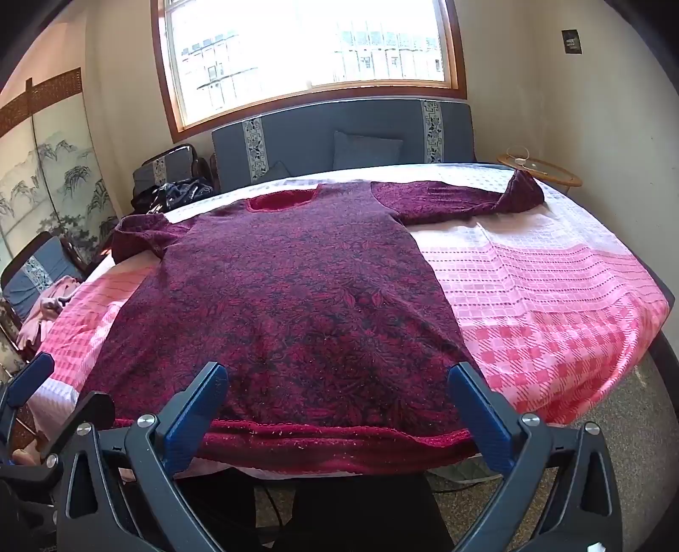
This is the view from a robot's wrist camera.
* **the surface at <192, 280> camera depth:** 12.8 in
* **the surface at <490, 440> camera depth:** 2.6 in
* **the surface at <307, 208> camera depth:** 19.1 in
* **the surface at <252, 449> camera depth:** 5.7 in
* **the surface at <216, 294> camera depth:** 11.5 in
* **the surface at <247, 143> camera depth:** 51.7 in
